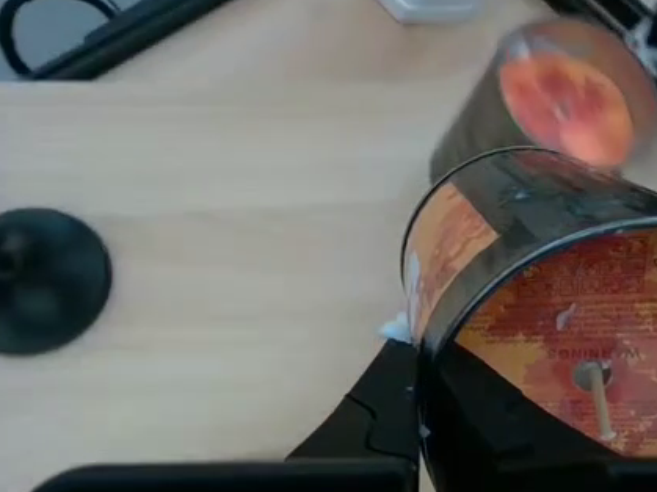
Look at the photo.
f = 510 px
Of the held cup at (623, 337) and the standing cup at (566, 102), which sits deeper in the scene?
The standing cup.

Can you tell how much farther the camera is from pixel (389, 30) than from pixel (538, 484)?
Around 45.6 centimetres.

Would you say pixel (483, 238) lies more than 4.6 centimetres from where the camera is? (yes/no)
Yes.

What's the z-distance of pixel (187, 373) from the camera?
Around 23.4 centimetres.

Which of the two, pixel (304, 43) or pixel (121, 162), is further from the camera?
Pixel (304, 43).

